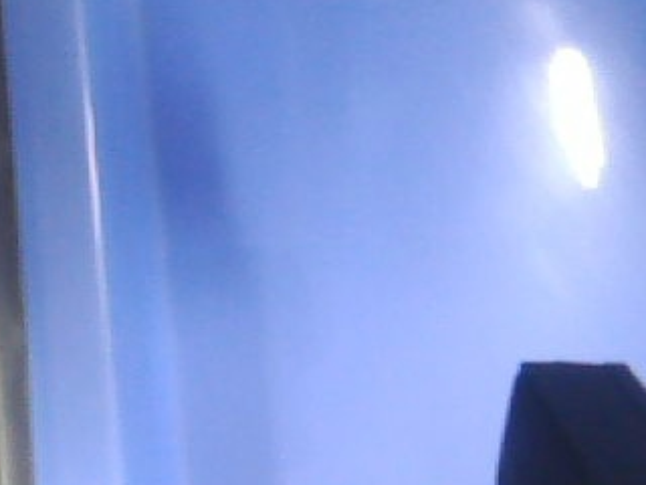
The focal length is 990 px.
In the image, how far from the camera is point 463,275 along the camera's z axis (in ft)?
0.79

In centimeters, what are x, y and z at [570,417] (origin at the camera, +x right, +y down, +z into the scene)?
(2.4, 1.7, 10.4)

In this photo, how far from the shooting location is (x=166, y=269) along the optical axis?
22.6 cm

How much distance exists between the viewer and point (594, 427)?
10.3 centimetres

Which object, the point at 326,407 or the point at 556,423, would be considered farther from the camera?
the point at 326,407

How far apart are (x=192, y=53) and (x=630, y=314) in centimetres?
11.9

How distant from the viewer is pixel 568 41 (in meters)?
0.25

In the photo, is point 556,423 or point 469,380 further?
point 469,380

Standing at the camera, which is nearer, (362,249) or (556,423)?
(556,423)

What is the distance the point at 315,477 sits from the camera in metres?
0.23

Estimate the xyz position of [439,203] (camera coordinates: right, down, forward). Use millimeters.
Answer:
(27, -9, 240)

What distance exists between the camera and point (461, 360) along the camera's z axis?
0.24 meters

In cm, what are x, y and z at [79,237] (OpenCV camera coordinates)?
(-3.9, -0.1, 15.8)

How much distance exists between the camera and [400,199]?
0.24 metres

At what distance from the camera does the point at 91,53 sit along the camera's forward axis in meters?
0.16

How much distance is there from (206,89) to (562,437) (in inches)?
5.80

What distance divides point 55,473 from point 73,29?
0.236ft

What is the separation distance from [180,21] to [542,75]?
8.7 cm

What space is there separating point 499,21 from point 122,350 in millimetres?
133

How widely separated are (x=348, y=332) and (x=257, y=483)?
4.0 centimetres

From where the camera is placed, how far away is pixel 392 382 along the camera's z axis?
0.24 metres
